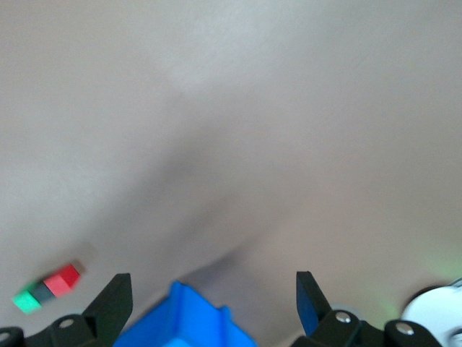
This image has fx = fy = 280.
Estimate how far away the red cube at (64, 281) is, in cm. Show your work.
Real size ≈ 4.6 cm
Opposite edges: (56, 271), (70, 290)
Size in the image = √((70 - 56)² + (290 - 271)²) = 24 px
Depth = focal length × real size / size in the image = 280 × 4.6 / 24 = 53.7 cm
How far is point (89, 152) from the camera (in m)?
0.467
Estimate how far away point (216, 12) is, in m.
0.407
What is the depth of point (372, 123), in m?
0.479
